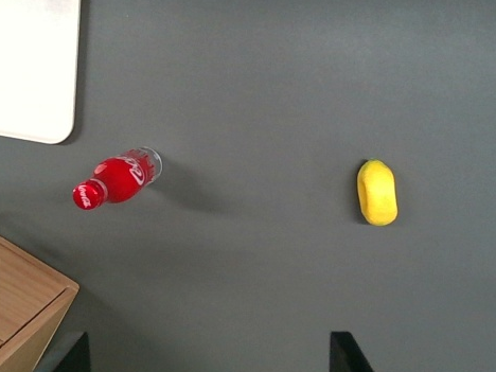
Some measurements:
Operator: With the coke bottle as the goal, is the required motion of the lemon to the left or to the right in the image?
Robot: left
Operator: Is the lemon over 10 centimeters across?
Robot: nope
